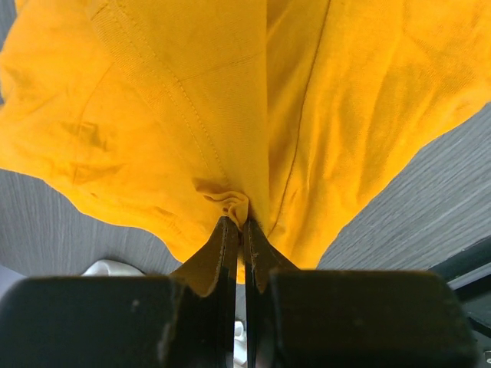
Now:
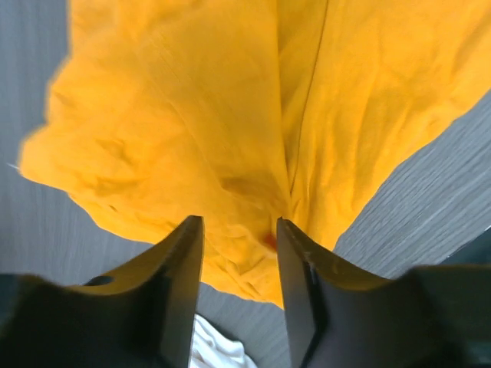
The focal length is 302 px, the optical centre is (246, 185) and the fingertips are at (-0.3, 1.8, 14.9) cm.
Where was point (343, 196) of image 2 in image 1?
[348, 188]
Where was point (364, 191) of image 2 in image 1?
[373, 183]
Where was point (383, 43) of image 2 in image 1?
[409, 4]
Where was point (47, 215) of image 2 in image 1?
[29, 201]
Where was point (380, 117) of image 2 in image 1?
[399, 100]
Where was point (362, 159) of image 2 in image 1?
[373, 148]
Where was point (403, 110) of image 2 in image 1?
[427, 92]
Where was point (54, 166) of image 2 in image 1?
[20, 153]
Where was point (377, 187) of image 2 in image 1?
[389, 179]
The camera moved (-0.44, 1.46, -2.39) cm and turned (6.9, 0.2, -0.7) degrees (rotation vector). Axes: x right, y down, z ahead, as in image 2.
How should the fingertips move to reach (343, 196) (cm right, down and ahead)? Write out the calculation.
In image 1: (348, 188)
Lens distortion: small
With the camera's turn undone = (348, 188) rotated by (-6.9, -0.2, 0.7) degrees = (347, 226)
Disparity in y = 226 − 196 = 30 px
Pixels from centre = 226 − 185 = 41 px
Depth = (focal length × move down − pixels from centre × move ahead) / disparity = (302 × 1.46 − 41 × (-2.39)) / 30 = (440.92 − (-97.99)) / 30 = 538.91 / 30 = 18.0 cm
Right of the camera = (x − centre x) × depth / focal length = (343 − 246) × 18.0 / 302 = 5.8 cm
Down from the camera = (y − centre y) × depth / focal length = (196 − 185) × 18.0 / 302 = 0.7 cm
Offset = (right, down, depth) − fingertips = (5.8, 0.7, 18.0) − (-0.3, 1.8, 14.9) = (6.1, -1.1, 3.1) cm
Between the fingers? no
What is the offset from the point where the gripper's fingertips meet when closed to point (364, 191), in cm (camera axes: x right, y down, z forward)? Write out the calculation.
In image 1: (373, 183)
Lens distortion: small
With the camera's turn undone = (373, 183) rotated by (-6.9, -0.2, 0.7) degrees = (372, 221)
Disparity in y = 221 − 191 = 30 px
Pixels from centre = 221 − 185 = 36 px
Depth = (focal length × move down − pixels from centre × move ahead) / disparity = (302 × 1.46 − 36 × (-2.39)) / 30 = (440.92 − (-86.04)) / 30 = 526.96 / 30 = 17.6 cm
Right of the camera = (x − centre x) × depth / focal length = (364 − 246) × 17.6 / 302 = 6.9 cm
Down from the camera = (y − centre y) × depth / focal length = (191 − 185) × 17.6 / 302 = 0.3 cm
Offset = (right, down, depth) − fingertips = (6.9, 0.3, 17.6) − (-0.3, 1.8, 14.9) = (7.2, -1.5, 2.7) cm
Between the fingers? no
